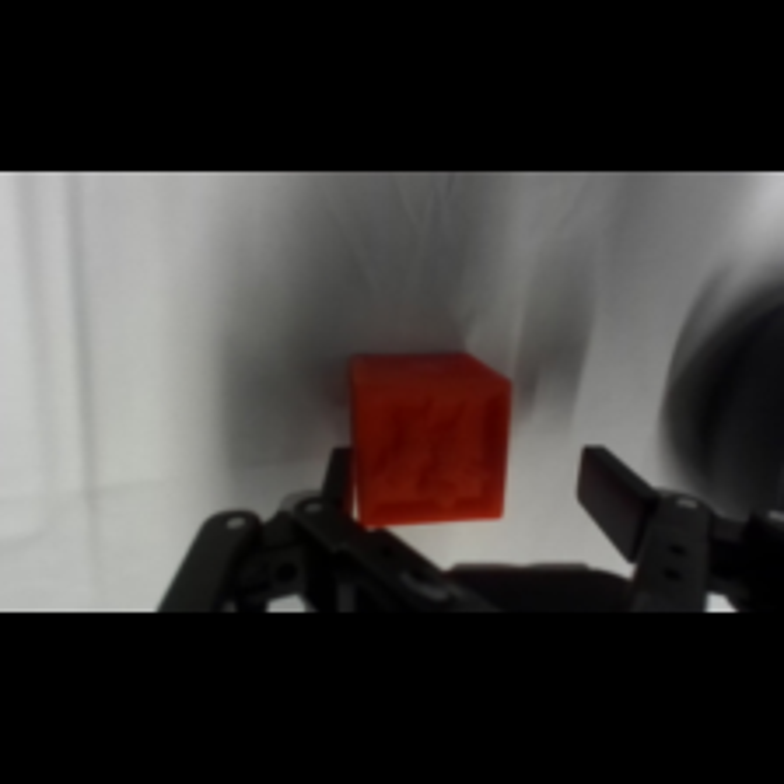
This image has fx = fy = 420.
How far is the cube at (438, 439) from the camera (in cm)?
14.5
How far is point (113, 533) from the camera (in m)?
0.191
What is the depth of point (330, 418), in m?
0.189
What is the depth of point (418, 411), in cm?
14.0
